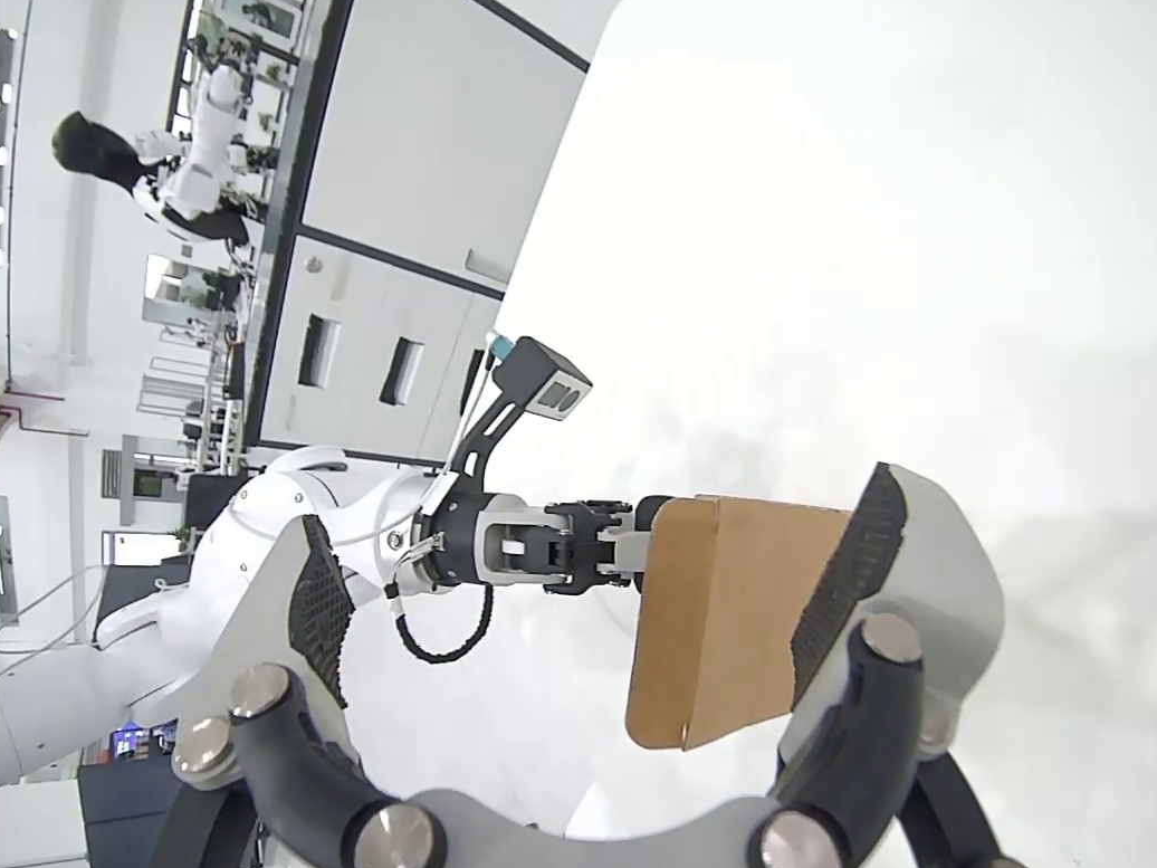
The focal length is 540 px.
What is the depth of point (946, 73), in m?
0.262
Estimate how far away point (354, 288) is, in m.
0.769
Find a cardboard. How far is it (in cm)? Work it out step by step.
Pixel: (733, 568)
Opposite edges: (720, 736), (753, 499)
Apparent size = sqrt((753 - 720)**2 + (736 - 499)**2) = 239 px
Real size ~ 7.6 cm
Depth = focal length * real size / apparent size = 540 * 7.6 / 239 = 17.2 cm
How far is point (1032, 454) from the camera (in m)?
0.224
